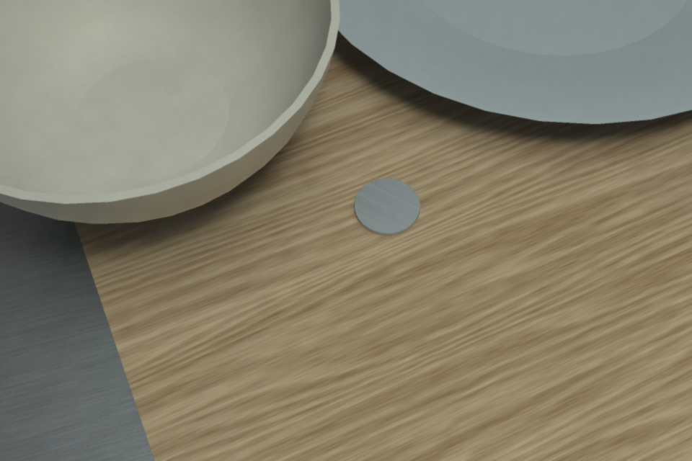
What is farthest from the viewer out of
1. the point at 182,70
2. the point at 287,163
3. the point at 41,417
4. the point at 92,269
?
the point at 182,70

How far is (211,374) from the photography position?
275 millimetres

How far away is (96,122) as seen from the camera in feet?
1.073

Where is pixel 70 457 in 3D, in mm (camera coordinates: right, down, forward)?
(-89, 74, 262)

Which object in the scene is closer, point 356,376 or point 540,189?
point 356,376

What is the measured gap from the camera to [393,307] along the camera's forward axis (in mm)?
286

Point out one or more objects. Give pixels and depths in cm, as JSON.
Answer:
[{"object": "coin", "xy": [387, 207], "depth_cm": 30.6}]

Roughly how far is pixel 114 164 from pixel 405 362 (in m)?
0.138

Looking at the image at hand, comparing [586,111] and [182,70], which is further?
[182,70]

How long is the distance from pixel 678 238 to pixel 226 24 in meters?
0.200

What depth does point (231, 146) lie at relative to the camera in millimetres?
317

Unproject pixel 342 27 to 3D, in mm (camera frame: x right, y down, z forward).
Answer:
(-2, -83, 328)

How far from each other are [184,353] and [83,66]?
0.454 ft

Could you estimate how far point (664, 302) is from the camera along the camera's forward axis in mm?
285

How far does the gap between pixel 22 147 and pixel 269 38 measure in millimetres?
106

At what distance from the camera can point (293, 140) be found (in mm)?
325

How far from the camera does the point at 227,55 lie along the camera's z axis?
341mm

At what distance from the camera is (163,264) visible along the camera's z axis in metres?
0.297
